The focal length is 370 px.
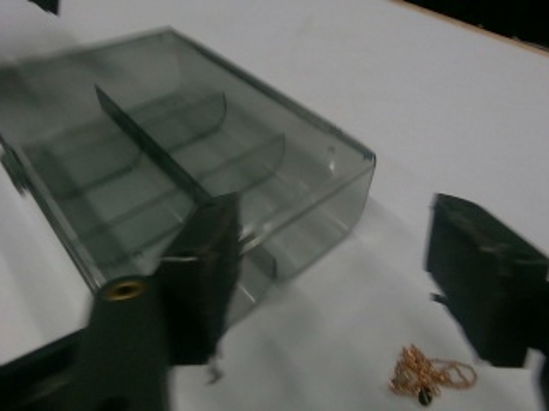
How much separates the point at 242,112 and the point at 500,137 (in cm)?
18.4

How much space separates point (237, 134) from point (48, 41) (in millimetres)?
228

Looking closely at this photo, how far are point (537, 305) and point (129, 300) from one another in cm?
7.4

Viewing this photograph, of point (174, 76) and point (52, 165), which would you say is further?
point (174, 76)

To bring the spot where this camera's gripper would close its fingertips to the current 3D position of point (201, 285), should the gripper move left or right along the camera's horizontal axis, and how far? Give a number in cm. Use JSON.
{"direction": "left", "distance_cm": 2.9}

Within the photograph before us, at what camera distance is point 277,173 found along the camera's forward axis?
0.734 feet

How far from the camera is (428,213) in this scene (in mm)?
207

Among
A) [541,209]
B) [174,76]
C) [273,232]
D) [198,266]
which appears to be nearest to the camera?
[198,266]

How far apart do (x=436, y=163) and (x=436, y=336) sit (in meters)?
0.12

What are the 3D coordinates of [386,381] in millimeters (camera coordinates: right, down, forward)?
(45, 70, 145)

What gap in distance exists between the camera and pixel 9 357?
0.15 meters

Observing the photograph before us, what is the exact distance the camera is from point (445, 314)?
164 millimetres

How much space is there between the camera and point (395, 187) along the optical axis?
0.727 feet

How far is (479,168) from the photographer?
0.769 feet

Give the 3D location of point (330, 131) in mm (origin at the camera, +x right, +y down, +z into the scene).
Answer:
(28, -37, 182)

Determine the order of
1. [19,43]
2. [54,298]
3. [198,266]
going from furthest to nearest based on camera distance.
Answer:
[19,43] → [54,298] → [198,266]

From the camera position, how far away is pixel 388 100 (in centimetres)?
29.1

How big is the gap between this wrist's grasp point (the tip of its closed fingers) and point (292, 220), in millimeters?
37

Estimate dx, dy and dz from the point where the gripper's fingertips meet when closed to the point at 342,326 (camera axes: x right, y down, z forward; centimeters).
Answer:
(1.4, 4.6, 4.9)

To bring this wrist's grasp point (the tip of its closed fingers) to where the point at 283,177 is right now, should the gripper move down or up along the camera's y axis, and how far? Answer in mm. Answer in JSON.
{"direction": "up", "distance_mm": 23}

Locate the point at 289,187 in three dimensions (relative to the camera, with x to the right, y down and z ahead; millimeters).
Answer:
(9, -10, 217)

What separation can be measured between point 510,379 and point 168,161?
7.57 inches

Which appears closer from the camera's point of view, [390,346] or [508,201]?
[390,346]

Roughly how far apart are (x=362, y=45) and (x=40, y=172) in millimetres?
295

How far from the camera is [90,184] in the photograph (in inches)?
8.51

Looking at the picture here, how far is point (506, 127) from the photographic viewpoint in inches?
10.54

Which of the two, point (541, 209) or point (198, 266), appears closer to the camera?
point (198, 266)
